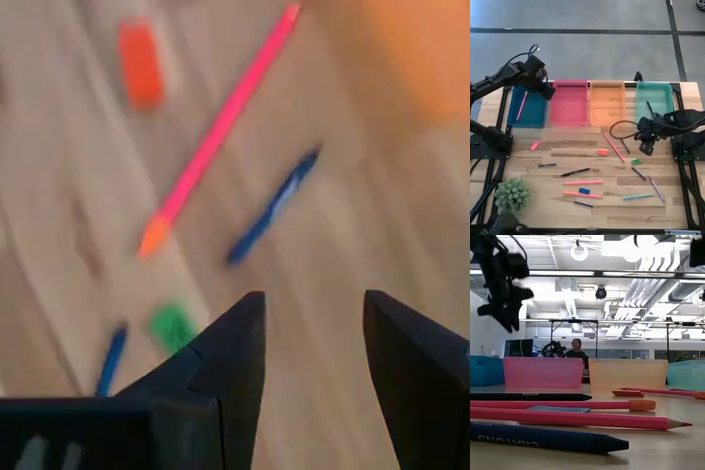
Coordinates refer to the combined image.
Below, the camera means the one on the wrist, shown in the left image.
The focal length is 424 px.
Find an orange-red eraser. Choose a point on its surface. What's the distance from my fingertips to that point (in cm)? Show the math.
Where the fingertips would meet: pixel (319, 308), depth ≈ 10.9 cm
Orange-red eraser: pixel (139, 63), depth ≈ 26.2 cm
Ahead = object depth - fingertip depth = 26.2 - 10.9 = 15.3 cm
Right of the fingertips ≈ -9.8 cm
Down from the fingertips ≈ -12.6 cm
Total distance = √(ahead² + right² + down²) = √(15.3² + (-9.8)² + (-12.6)²) = 22.1 cm
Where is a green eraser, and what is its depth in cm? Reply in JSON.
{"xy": [168, 328], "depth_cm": 25.3}
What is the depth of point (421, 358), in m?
0.073
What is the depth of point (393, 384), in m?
0.086
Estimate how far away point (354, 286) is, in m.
0.255
